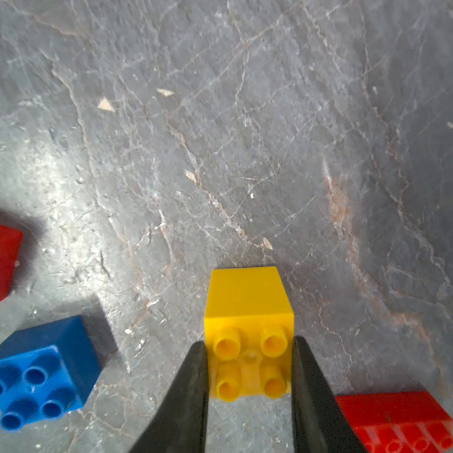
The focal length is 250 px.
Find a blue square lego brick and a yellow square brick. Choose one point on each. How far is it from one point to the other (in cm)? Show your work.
Blue square lego brick: pixel (39, 373), depth ≈ 10.4 cm
Yellow square brick: pixel (248, 316), depth ≈ 8.9 cm
Difference in the image plane ≈ 9.0 cm
Depth difference = 10.4 - 8.9 = 1.5 cm
Straight-line distance = sqrt(difference in the image plane^2 + depth difference^2) = sqrt(9.0^2 + 1.5^2) = 9.1 cm
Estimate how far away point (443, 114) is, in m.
0.12
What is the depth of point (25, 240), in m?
0.11
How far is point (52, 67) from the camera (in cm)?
9.7
